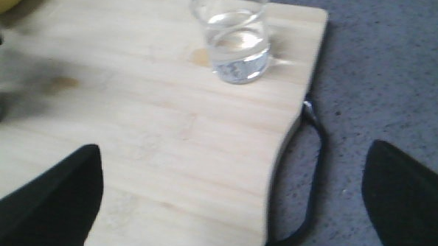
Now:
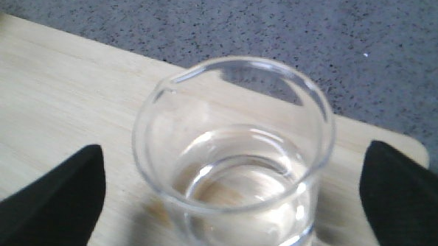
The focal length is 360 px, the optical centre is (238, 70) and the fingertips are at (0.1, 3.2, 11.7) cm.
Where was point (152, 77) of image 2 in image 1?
[173, 1]
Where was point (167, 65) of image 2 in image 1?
out of view
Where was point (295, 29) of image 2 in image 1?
out of view
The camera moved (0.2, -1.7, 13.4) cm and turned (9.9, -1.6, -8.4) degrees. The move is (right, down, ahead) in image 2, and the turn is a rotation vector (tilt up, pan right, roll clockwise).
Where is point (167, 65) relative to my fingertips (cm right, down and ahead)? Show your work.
Match in image 1: out of view, so can't triangulate
Depth by eye: about 19.8 cm
Right of the camera = (x - centre x) * depth / focal length = (167 - 238) * 19.8 / 360 = -3.9 cm
Down from the camera = (y - centre y) * depth / focal length = (65 - 70) * 19.8 / 360 = -0.3 cm
Offset = (right, down, depth) - fingertips = (-3.9, -0.3, 19.8) - (0.1, 3.2, 11.7) = (-4.0, -3.5, 8.1) cm
Between the fingers? no
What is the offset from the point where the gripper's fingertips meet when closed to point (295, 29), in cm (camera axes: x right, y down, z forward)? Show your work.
Match in image 1: out of view, so can't triangulate
Depth by eye: about 24.7 cm
Right of the camera = (x - centre x) * depth / focal length = (295 - 238) * 24.7 / 360 = 3.9 cm
Down from the camera = (y - centre y) * depth / focal length = (29 - 70) * 24.7 / 360 = -2.8 cm
Offset = (right, down, depth) - fingertips = (3.9, -2.8, 24.7) - (0.1, 3.2, 11.7) = (3.8, -6.0, 13.0) cm
Between the fingers? no
